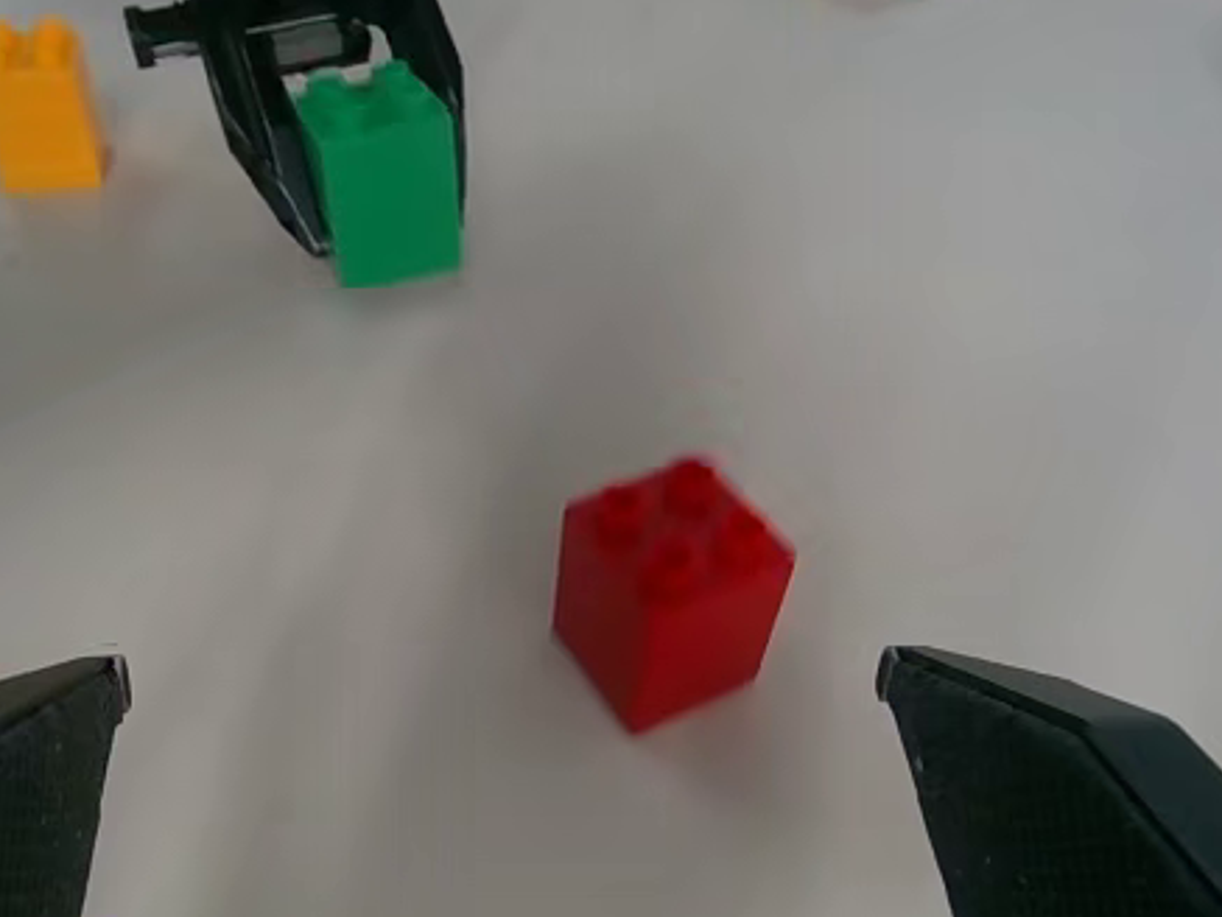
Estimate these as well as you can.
Would a robot that believes the green cube near (378, 138) is further left than the red cube near (672, 574) in this view be mistaken?
No
Would the red cube near (672, 574) have a bigger row number than the green cube near (378, 138) in an image array where row 0 is the top?
Yes
From the camera's perspective, is 'to the left of the orange cube near (32, 82)' a wrong description of where the red cube near (672, 574) is?
Yes
If you crop this photo from the top edge downward, is the red cube near (672, 574) the last of the two to be cut away, compared with the orange cube near (32, 82)?
Yes
If a cord tied at the lens exactly reached the red cube near (672, 574), would it be too short for the orange cube near (32, 82)?
Yes
Seen through the front of a slide of this image, which side holds the orange cube near (32, 82), right or left?
Left
